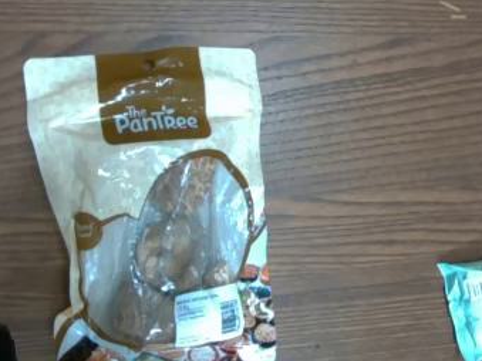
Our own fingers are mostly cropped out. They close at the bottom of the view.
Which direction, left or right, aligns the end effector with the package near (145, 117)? left
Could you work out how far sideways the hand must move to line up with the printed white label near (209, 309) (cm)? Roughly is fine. left: 3 centimeters
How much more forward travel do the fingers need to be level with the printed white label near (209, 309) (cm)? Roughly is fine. 17 centimeters
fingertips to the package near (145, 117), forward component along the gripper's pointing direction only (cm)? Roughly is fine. 21 centimeters
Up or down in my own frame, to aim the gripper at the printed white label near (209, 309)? down
